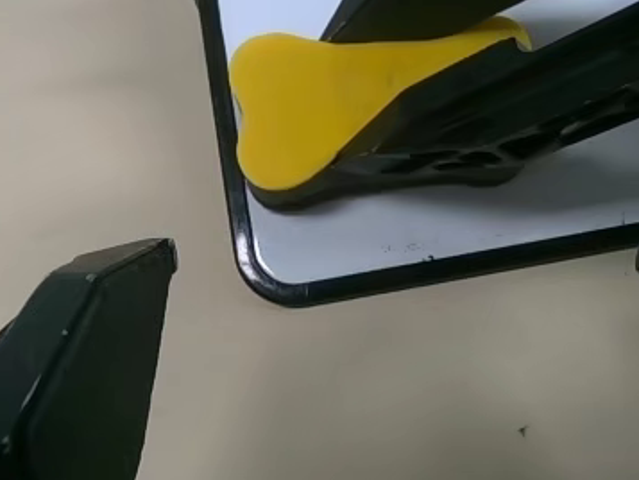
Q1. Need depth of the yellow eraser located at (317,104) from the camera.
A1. Approximately 148 millimeters.

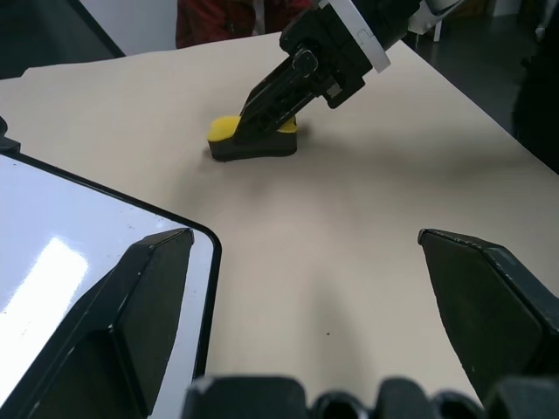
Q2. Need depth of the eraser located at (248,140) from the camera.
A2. Approximately 256 millimeters.

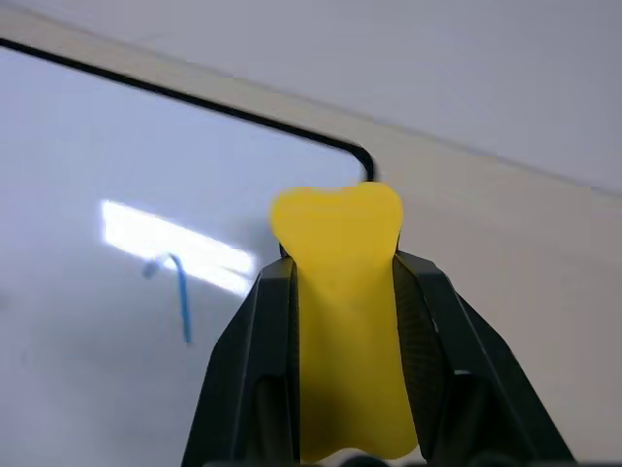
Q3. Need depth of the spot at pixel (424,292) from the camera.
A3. Approximately 75 millimeters.

